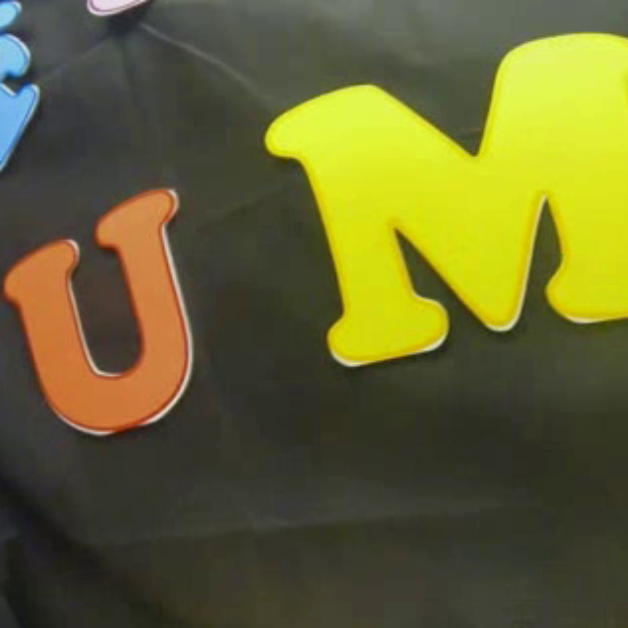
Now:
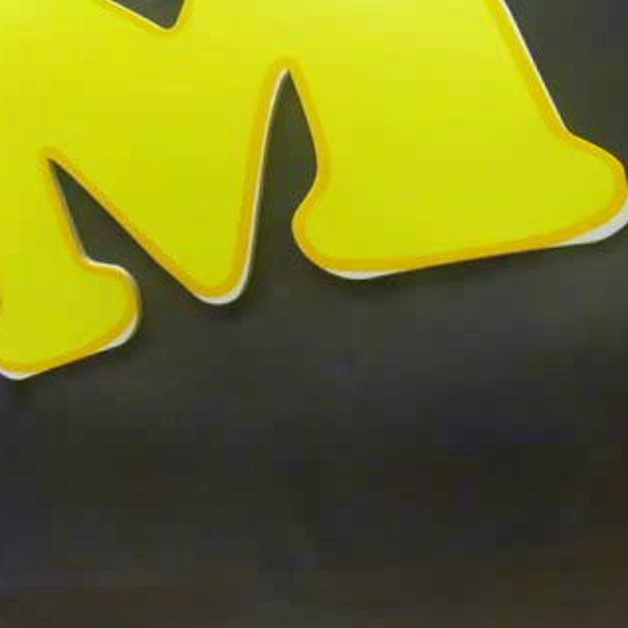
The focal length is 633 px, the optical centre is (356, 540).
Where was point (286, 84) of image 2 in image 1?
[545, 204]
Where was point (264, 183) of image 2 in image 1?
[532, 262]
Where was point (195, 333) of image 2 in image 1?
[478, 348]
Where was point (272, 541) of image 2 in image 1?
[505, 491]
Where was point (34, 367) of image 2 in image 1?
[366, 359]
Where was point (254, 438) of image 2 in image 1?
[506, 418]
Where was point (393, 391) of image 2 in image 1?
[596, 392]
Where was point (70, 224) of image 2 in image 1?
[404, 270]
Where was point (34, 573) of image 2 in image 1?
[309, 514]
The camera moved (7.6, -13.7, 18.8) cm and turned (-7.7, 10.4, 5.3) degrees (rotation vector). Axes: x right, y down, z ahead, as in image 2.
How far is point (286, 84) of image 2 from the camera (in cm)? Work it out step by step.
In image 1: (545, 204)
Lens distortion: too large to triangulate
Depth ≈ 21.3 cm
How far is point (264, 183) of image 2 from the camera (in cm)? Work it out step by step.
In image 1: (532, 262)
Lens distortion: too large to triangulate
Depth ≈ 24.9 cm
